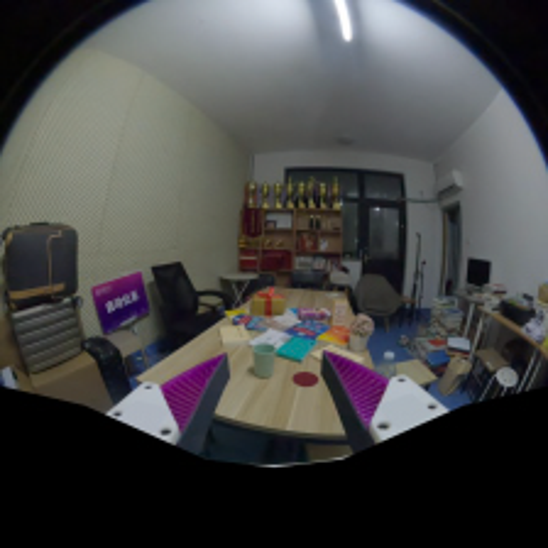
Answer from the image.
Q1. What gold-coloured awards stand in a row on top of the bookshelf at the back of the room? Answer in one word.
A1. Trophies

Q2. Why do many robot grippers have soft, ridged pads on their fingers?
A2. The soft ridges add friction and bend around objects, which helps the gripper hold them without slipping.

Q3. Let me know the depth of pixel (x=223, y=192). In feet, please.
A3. approximately 10.5 feet

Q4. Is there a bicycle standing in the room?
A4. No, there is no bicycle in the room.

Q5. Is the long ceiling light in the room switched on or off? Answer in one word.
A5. On

